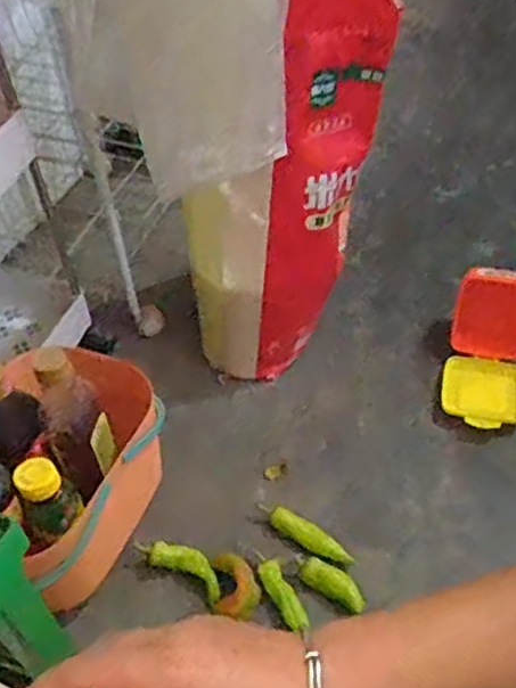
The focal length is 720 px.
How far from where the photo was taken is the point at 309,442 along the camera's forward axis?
91.7cm

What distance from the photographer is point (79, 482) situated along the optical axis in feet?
2.535

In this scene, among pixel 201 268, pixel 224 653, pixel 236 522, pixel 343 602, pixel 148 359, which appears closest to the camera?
pixel 224 653

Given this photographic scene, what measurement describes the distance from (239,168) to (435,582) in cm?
51.4

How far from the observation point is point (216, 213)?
0.860 metres

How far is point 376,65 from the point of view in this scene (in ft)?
2.547

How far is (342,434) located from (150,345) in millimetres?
308

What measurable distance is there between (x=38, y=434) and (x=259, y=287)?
0.316 meters

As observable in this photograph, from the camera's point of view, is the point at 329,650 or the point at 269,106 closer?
the point at 329,650

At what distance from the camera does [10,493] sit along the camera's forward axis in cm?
71.9

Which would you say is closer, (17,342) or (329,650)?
(329,650)

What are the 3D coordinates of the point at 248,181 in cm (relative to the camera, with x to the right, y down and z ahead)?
(-0.7, -16.9, 81.4)

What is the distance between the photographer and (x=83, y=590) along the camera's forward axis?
2.418 ft

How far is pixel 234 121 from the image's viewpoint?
765 millimetres

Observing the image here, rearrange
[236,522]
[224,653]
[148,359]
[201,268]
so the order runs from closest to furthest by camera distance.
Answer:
[224,653] < [236,522] < [201,268] < [148,359]

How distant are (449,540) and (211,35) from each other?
0.598 meters

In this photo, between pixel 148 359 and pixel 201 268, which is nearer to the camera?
pixel 201 268

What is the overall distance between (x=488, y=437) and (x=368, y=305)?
25.4 centimetres

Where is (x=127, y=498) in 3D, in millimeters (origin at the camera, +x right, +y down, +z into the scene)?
(-140, 167, 772)

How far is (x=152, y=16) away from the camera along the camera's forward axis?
2.357ft

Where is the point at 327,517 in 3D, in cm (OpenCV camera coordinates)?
(8.4, 21.1, 84.9)

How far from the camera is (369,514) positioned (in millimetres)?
862

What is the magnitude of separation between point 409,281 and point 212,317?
299 millimetres
